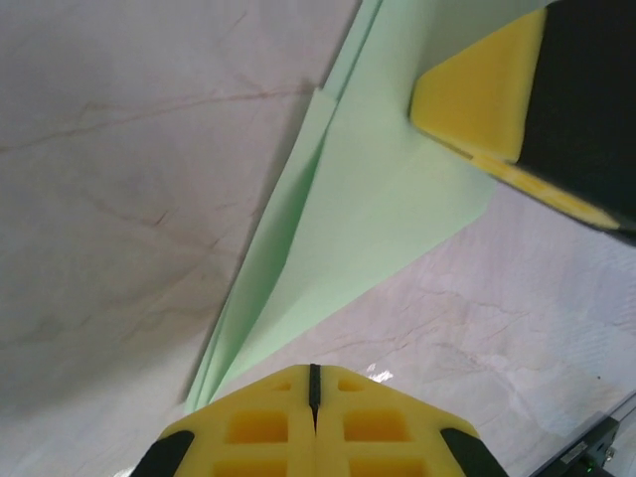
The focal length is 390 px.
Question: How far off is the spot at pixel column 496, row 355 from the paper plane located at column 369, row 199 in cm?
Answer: 14.1

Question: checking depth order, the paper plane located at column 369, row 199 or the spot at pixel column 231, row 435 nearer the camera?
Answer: spot at pixel column 231, row 435

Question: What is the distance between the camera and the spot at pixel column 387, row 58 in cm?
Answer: 11.1

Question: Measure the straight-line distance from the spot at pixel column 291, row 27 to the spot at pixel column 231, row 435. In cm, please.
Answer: 8.9

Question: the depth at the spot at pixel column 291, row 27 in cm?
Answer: 9.2

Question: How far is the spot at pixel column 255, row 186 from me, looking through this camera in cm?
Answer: 9.9

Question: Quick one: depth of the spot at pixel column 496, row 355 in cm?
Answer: 20.9

